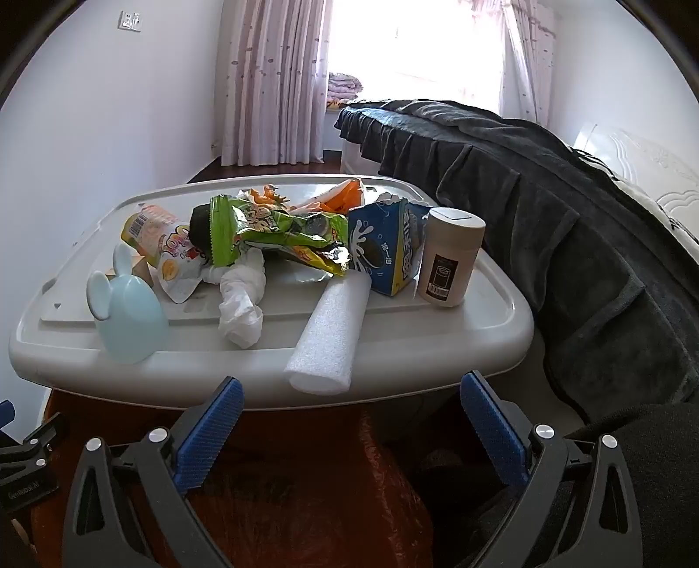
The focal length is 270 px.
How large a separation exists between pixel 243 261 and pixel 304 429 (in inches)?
6.03

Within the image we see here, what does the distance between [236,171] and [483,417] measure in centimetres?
213.7

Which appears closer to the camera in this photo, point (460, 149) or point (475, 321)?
point (475, 321)

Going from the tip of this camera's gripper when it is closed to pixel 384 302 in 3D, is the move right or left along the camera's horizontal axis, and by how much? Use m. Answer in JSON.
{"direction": "right", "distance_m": 0.027}

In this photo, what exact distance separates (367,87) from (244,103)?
1.103 metres

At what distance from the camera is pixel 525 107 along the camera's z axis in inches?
70.61

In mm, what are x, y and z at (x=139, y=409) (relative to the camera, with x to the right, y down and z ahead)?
(-201, 101, 179)

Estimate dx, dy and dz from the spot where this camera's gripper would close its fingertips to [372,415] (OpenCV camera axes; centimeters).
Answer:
(1.6, 5.5, 7.6)

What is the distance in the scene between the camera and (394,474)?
0.170 metres

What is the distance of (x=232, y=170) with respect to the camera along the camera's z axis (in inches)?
68.01

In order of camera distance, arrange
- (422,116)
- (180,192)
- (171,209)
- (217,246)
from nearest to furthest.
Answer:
(217,246) → (171,209) → (180,192) → (422,116)

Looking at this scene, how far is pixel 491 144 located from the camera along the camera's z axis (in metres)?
0.324

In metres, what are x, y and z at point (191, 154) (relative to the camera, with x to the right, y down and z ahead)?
(-0.998, -0.923, 1.259)

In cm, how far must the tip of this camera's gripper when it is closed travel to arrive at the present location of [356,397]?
5.2

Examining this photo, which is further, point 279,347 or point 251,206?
point 251,206

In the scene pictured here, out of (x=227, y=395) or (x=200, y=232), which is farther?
(x=200, y=232)

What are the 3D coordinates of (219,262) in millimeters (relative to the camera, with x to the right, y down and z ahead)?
(-103, -32, 189)

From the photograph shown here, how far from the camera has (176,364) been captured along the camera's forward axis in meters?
0.155

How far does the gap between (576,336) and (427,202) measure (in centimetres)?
32.6

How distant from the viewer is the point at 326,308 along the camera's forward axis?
7.31 inches

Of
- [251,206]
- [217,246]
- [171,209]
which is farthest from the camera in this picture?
[171,209]

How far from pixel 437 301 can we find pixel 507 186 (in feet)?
0.707

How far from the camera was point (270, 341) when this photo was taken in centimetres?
18.8

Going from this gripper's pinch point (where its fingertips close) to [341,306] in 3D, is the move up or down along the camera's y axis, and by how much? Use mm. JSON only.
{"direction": "up", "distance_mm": 34}

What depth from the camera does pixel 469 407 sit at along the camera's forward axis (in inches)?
3.84

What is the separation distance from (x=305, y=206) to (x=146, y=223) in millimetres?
185

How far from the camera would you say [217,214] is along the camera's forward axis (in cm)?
19.5
